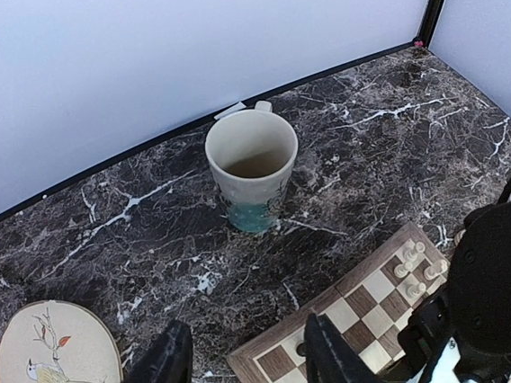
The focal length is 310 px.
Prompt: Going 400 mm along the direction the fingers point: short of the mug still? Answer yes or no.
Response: No.

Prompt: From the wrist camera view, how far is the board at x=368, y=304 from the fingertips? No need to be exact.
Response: 273 mm.

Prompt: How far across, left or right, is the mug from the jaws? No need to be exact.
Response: Right 8 mm.

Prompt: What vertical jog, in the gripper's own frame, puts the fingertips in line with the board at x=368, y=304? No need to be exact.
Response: Down 177 mm.

